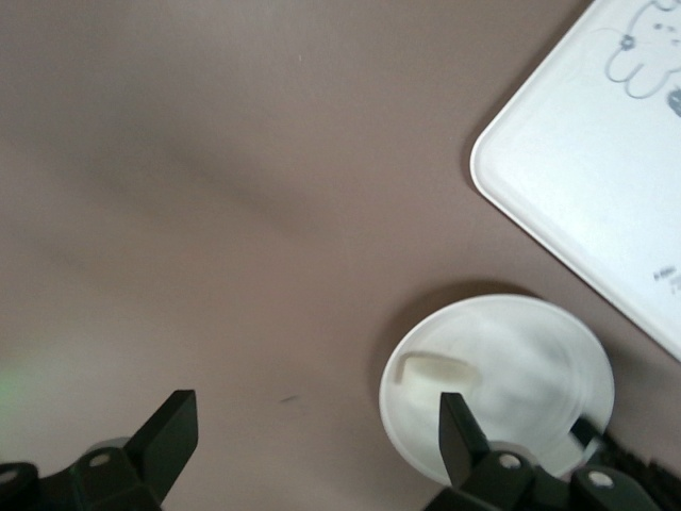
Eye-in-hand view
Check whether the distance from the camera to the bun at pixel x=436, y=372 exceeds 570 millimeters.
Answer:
No
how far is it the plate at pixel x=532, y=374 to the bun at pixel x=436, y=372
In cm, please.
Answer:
8.7 centimeters
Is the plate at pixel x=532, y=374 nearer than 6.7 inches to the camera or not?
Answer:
No
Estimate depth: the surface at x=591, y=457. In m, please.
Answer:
0.356 meters
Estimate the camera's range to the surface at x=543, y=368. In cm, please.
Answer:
37.3 centimeters
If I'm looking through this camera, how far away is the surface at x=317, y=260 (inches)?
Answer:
14.6 inches
